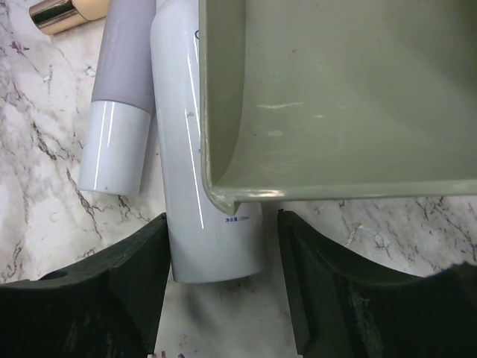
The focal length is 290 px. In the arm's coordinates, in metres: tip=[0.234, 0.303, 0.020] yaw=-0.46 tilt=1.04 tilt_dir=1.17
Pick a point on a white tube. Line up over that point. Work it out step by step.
White tube: pixel (216, 250)
Spot straight below the gripper: (229, 219)
Gap right in the image ≈ -0.001 m
Gap up in the image ≈ -0.014 m
Image right, in the arm's axes = (cos(yaw), sin(yaw)) = (cos(-0.46), sin(-0.46)) = (0.896, -0.444)
Image up, in the arm's axes = (-sin(yaw), cos(yaw)) = (0.444, 0.896)
Move = gap right × image right + gap up × image up = -0.001 × (0.896, -0.444) + (-0.014) × (0.444, 0.896) = (-0.007, -0.012) m
Goal = tip + move = (0.234, 0.303) + (-0.007, -0.012) = (0.227, 0.291) m
Length of the move = √((-0.007)² + (-0.012)²) = 0.014 m
Lined up before the move (within 0.02 m)? 0.014 < 0.02, so yes
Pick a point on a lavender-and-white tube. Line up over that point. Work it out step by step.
Lavender-and-white tube: pixel (119, 111)
Spot straight below the gripper: (229, 219)
Gap right in the image ≈ -0.053 m
Gap up in the image ≈ 0.054 m
Image right, in the arm's axes = (cos(yaw), sin(yaw)) = (cos(-0.46), sin(-0.46)) = (0.896, -0.444)
Image up, in the arm's axes = (-sin(yaw), cos(yaw)) = (0.444, 0.896)
Move = gap right × image right + gap up × image up = -0.053 × (0.896, -0.444) + 0.054 × (0.444, 0.896) = (-0.024, 0.072) m
Goal = tip + move = (0.234, 0.303) + (-0.024, 0.072) = (0.210, 0.375) m
Length of the move = √((-0.024)² + 0.072²) = 0.076 m
Lined up before the move (within 0.02 m)? 0.076 ≥ 0.02, so no
